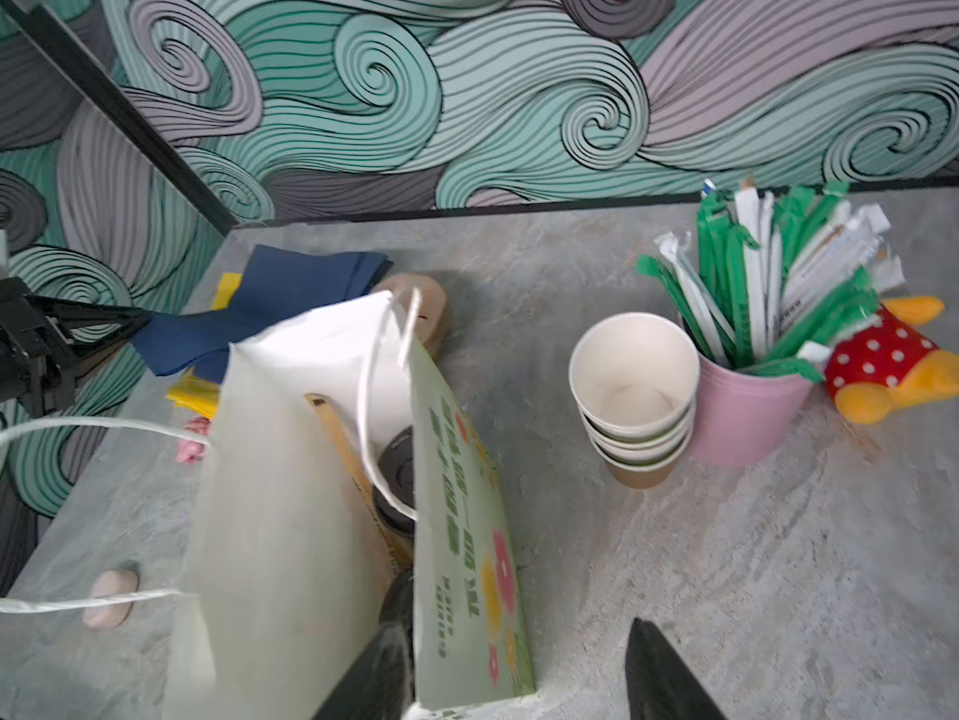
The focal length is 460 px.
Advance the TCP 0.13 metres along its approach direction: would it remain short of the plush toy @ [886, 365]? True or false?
True.
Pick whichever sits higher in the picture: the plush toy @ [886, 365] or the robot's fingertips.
The plush toy @ [886, 365].
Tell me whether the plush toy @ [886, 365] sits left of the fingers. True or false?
False.
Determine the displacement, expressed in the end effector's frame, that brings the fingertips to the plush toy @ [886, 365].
0.322 metres right; 0.075 metres down; 0.291 metres forward.
